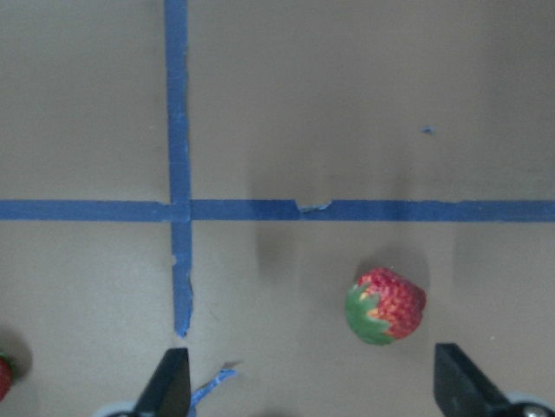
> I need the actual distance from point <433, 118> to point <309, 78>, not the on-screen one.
Somewhere around 57 millimeters.
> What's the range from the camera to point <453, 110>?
Close to 176 millimeters.
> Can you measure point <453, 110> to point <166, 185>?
About 133 millimeters, straight-line.
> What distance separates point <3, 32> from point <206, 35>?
~92 millimeters
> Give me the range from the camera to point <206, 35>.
Roughly 176 millimeters.
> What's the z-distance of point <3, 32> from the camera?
I'd estimate 180 millimeters.
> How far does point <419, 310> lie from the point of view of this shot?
Roughly 169 millimeters from the viewpoint.
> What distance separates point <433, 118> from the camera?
The camera is 177 millimeters from point <433, 118>.
